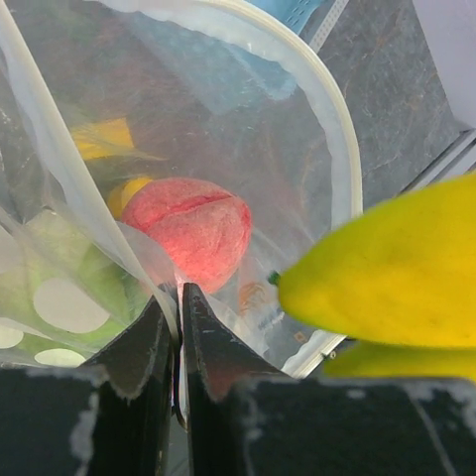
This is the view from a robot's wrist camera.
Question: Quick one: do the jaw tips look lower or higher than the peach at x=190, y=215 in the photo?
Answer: lower

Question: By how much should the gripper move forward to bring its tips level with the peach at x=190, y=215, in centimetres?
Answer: 6.8cm

